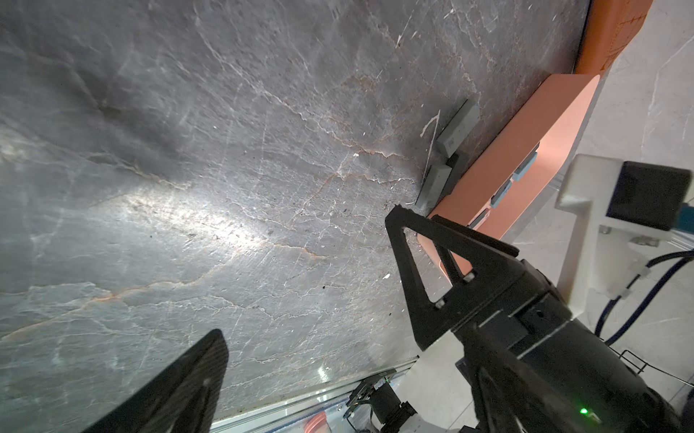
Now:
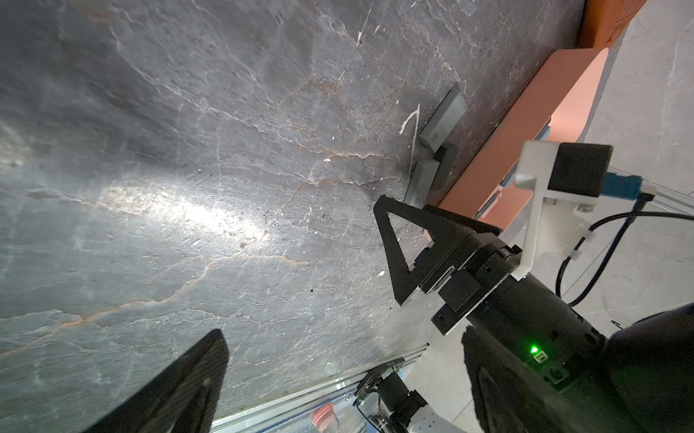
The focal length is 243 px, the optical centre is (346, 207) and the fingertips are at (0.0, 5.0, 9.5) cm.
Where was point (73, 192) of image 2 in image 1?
[130, 161]
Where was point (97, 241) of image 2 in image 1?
[142, 213]
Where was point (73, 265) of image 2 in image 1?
[115, 236]
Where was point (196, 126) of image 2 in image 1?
[250, 107]
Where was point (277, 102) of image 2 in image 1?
[321, 93]
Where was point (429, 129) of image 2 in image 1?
[446, 135]
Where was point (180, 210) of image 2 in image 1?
[221, 190]
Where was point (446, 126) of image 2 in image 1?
[461, 133]
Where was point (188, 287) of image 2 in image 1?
[215, 271]
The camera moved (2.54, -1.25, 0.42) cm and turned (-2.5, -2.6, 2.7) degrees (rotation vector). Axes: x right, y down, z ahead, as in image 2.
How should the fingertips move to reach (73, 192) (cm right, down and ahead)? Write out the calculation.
Match in image 1: (130, 161)
Lens distortion: small
Without the rotation = (130, 161) rotated by (2.5, 2.6, -2.7) degrees = (145, 162)
Parallax in x = 145 − 73 = 72 px
Pixels from centre = 145 − 346 = -201 px
Depth = (focal length × move right − pixels from centre × move ahead) / parallax = (243 × 2.54 − (-201) × 0.42) / 72 = (617.22 − (-84.42)) / 72 = 701.64 / 72 = 9.7 cm
Right of the camera = (x − centre x) × depth / focal length = (73 − 346) × 9.7 / 243 = -10.9 cm
Down from the camera = (y − centre y) × depth / focal length = (192 − 207) × 9.7 / 243 = -0.6 cm
Offset = (right, down, depth) − fingertips = (-10.9, -0.6, 9.7) − (0.0, 5.0, 9.5) = (-10.9, -5.6, 0.2) cm
If I closed now, would that point be between the fingertips? no
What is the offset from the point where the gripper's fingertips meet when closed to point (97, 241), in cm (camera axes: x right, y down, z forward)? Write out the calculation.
Match in image 1: (142, 213)
Lens distortion: small
Without the rotation = (142, 213) rotated by (2.5, 2.6, -2.7) degrees = (161, 211)
Parallax in x = 161 − 97 = 64 px
Pixels from centre = 161 − 346 = -185 px
Depth = (focal length × move right − pixels from centre × move ahead) / parallax = (243 × 2.54 − (-185) × 0.42) / 64 = (617.22 − (-77.7)) / 64 = 694.92 / 64 = 10.9 cm
Right of the camera = (x − centre x) × depth / focal length = (97 − 346) × 10.9 / 243 = -11.2 cm
Down from the camera = (y − centre y) × depth / focal length = (241 − 207) × 10.9 / 243 = 1.5 cm
Offset = (right, down, depth) − fingertips = (-11.2, 1.5, 10.9) − (0.0, 5.0, 9.5) = (-11.2, -3.5, 1.4) cm
If I closed now, would that point be between the fingertips? no
